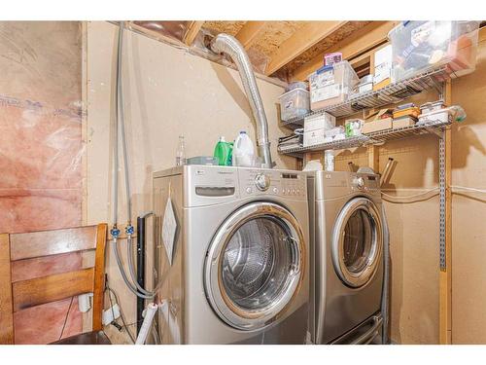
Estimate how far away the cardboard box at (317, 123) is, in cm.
175.6
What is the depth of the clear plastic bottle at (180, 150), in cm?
151.5
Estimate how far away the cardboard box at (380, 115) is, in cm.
134.8
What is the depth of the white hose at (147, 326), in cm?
100.3
